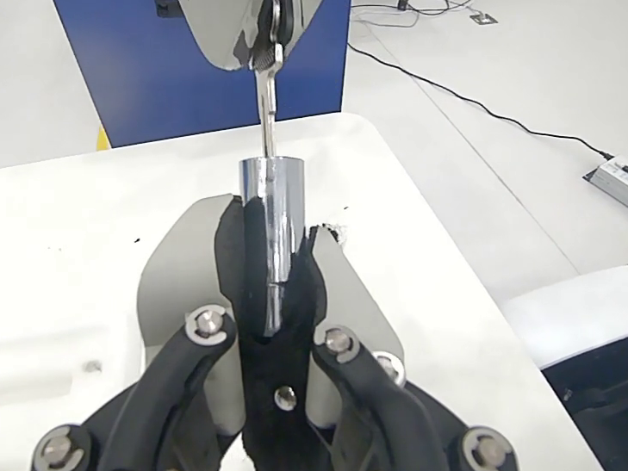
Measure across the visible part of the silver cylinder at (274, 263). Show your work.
Real span ≈ 4.8 cm
Edge pixels: (271, 157), (276, 331)
Span in the image = √((276 − 271)² + (331 − 157)²) = 174 px
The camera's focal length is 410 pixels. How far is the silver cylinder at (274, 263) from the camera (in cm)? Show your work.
Depth = focal length × real span / span in the image = 410 × 4.8 / 174 = 11.3 cm
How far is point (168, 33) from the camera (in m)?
0.576
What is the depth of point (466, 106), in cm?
173.3
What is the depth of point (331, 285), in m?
0.103
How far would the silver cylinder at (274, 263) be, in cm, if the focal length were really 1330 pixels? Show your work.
Depth = focal length × real span / span in the image = 1330 × 4.8 / 174 = 36.7 cm
